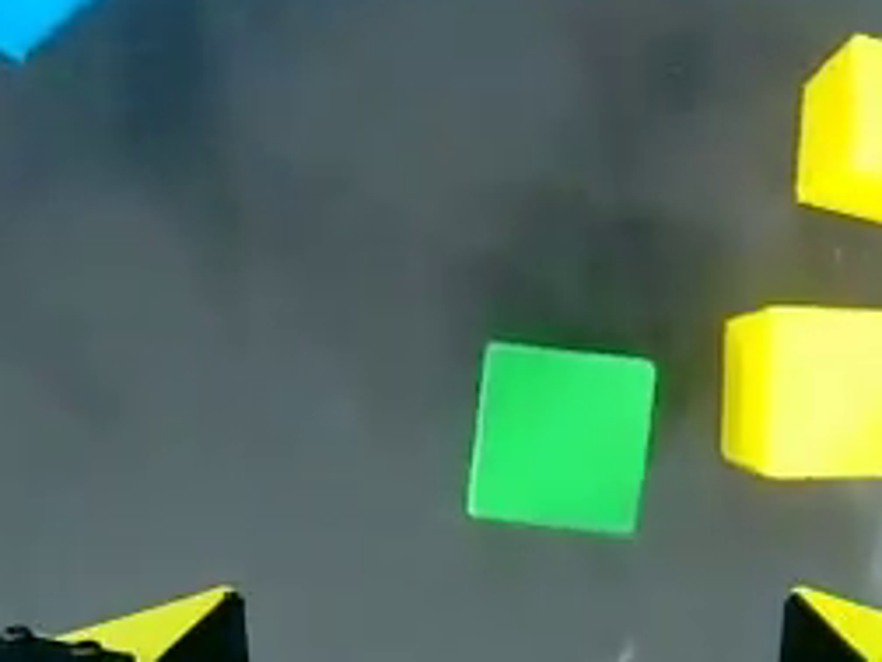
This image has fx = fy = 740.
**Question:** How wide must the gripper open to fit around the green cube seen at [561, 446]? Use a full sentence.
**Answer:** The physical width of the green cube seen at [561, 446] comes out to 2.8cm.

